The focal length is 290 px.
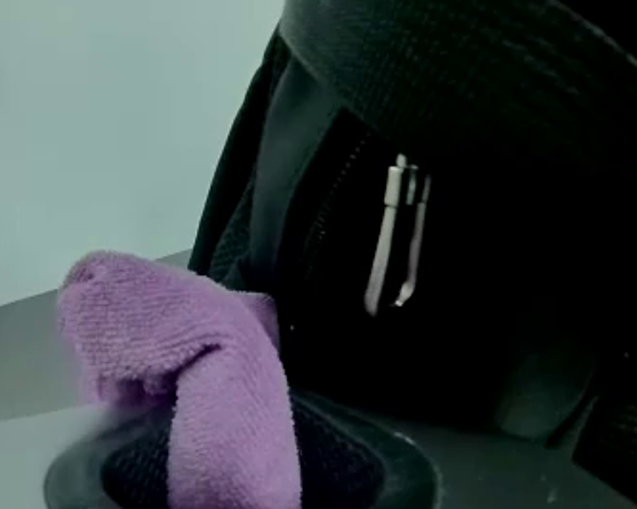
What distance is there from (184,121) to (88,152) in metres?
0.194

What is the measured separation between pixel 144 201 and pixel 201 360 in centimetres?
53.7

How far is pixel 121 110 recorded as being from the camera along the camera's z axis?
397mm

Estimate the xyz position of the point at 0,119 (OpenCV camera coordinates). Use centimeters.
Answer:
(-49.5, -21.8, 25.5)

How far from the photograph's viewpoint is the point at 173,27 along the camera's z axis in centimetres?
39.9

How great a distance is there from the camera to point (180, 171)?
20.31 inches

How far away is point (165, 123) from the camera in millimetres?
461

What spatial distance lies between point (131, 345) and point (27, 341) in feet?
1.522

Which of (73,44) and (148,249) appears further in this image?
(148,249)

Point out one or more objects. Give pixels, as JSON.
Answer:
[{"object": "broad strap", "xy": [490, 35]}]

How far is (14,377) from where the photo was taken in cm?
23.2

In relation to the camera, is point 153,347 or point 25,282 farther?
point 25,282

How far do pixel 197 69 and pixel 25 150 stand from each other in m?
0.356

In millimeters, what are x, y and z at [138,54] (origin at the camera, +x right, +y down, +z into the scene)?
(-305, -363, 379)

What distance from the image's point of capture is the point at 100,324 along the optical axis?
0.183ft

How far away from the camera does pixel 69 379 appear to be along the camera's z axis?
25.9cm

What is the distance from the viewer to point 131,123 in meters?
0.417

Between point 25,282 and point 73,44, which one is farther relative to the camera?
point 25,282
